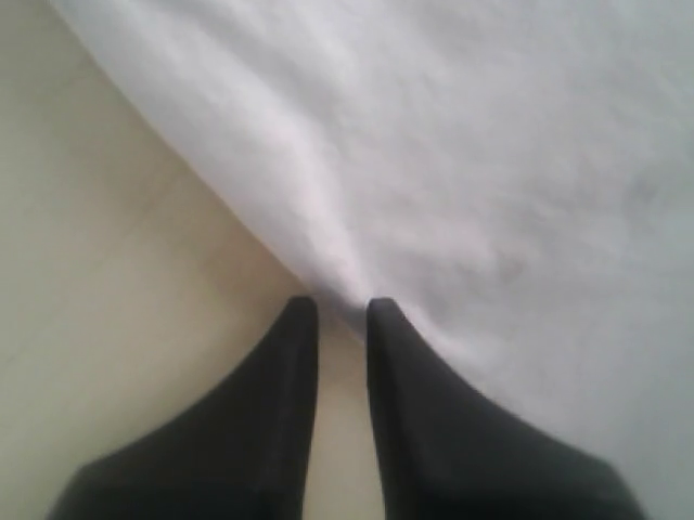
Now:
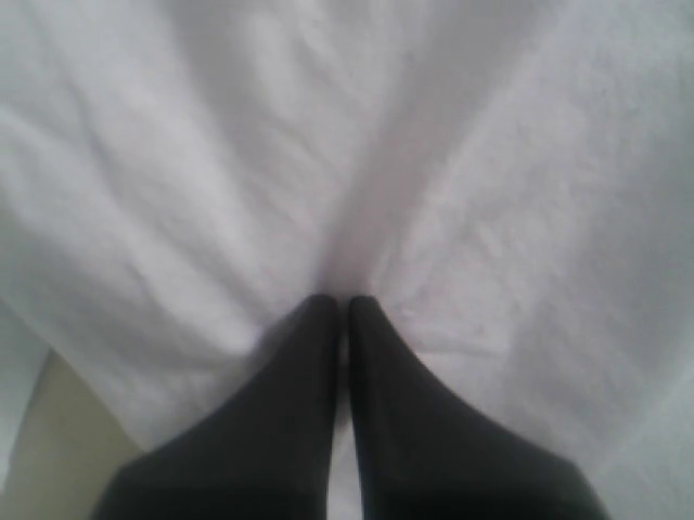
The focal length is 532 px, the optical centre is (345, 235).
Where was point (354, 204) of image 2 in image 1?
out of view
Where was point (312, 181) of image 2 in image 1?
out of view
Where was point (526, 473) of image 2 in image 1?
on the gripper
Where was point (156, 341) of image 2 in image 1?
out of view
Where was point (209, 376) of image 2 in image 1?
out of view
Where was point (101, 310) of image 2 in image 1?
out of view
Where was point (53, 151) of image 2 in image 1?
out of view
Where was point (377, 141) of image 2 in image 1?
out of view
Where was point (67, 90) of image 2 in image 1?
out of view
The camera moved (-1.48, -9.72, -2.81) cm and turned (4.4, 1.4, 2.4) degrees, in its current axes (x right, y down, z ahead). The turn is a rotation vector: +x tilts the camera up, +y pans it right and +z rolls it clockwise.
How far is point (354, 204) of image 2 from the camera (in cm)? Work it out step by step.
In image 1: out of view, so can't triangulate
Depth ~ 12.4 cm
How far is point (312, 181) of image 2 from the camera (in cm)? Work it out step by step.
In image 1: out of view, so can't triangulate
Depth ~ 12.1 cm
